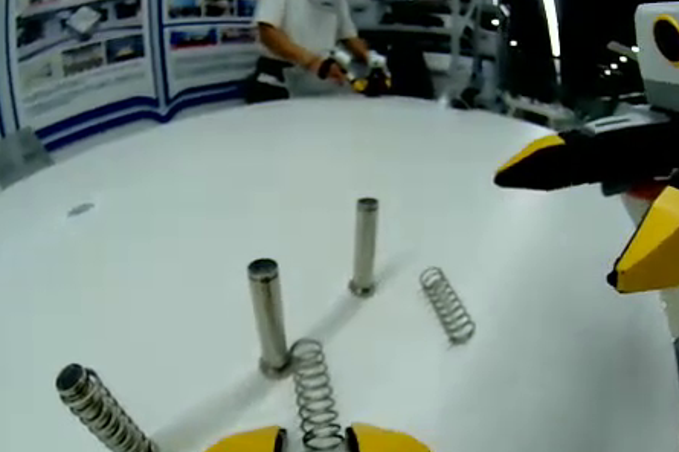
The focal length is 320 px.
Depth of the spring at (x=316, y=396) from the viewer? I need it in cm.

About 13.7 cm from the camera.

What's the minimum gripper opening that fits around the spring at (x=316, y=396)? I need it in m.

Approximately 0.017 m.

